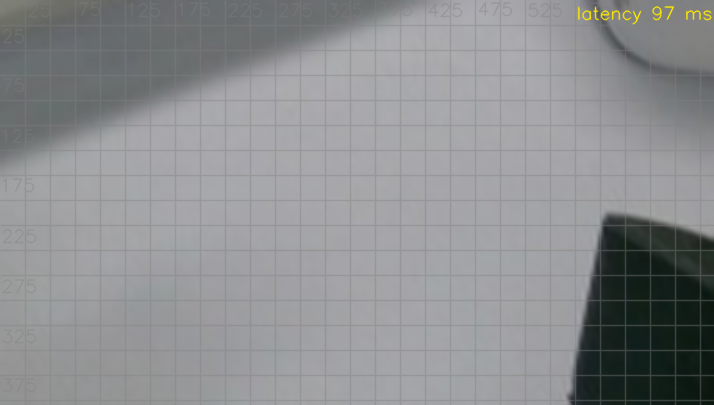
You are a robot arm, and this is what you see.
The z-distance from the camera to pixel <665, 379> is 0.097 metres.
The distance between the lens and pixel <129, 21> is 0.306 metres.
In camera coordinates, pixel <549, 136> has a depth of 0.340 metres.
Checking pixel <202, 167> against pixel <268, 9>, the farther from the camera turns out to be pixel <268, 9>.
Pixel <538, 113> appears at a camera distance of 0.345 metres.
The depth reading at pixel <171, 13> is 0.314 metres.
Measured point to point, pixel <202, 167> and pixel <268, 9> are 0.085 metres apart.
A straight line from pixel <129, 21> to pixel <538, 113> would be 0.161 metres long.
